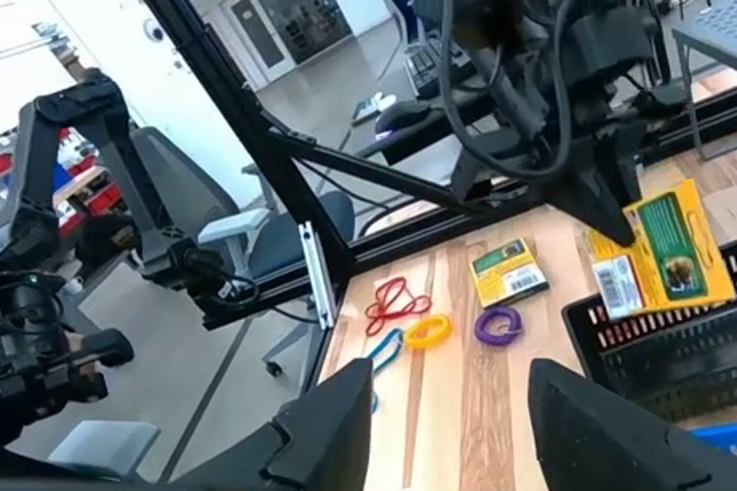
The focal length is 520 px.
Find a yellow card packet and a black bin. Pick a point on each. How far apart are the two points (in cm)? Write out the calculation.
Yellow card packet: at (662, 274), depth ≈ 32.0 cm
Black bin: at (691, 360), depth ≈ 39.3 cm
Offset in the image plane ≈ 8.7 cm
Depth offset = 39.3 − 32.0 = 7.3 cm
Distance = √(offset in the image plane² + depth offset²) = √(8.7² + 7.3²) = 11.4 cm
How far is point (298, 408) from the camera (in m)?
0.08
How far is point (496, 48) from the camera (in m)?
0.35
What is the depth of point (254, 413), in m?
2.12
